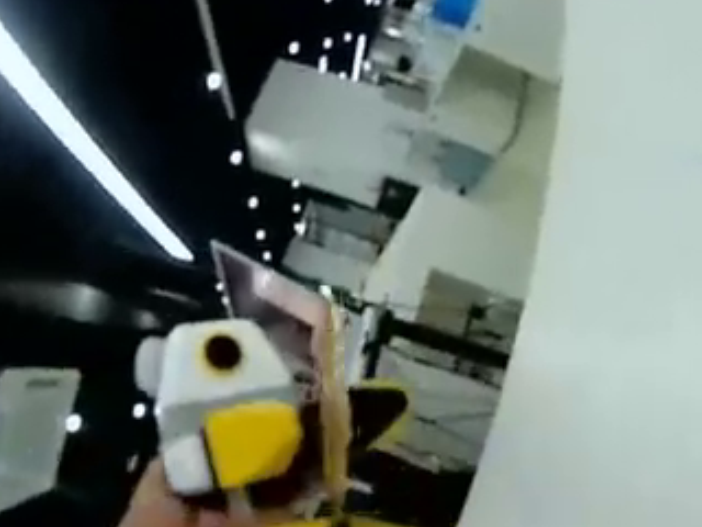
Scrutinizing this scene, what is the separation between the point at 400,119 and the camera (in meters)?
4.534

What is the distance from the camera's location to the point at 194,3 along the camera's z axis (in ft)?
9.853

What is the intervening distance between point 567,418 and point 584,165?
31.5 centimetres

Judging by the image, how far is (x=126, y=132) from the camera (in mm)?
3198

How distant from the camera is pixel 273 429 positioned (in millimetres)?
130

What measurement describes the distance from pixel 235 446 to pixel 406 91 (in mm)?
3954

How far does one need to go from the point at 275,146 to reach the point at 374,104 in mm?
1117

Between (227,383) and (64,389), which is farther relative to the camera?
(64,389)

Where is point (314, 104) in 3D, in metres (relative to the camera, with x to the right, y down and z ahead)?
(-0.371, -1.689, 4.648)

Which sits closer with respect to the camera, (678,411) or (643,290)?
(678,411)

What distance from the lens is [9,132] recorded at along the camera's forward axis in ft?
6.659

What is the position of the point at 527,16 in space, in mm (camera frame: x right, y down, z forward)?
(1017, -1464, 2260)

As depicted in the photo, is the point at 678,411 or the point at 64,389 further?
the point at 64,389

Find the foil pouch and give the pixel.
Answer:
[325, 398]

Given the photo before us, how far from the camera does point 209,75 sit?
376.4 centimetres

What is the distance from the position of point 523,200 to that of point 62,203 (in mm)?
3132

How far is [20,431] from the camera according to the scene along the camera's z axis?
2.207 meters

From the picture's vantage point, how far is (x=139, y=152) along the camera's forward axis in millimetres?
3484
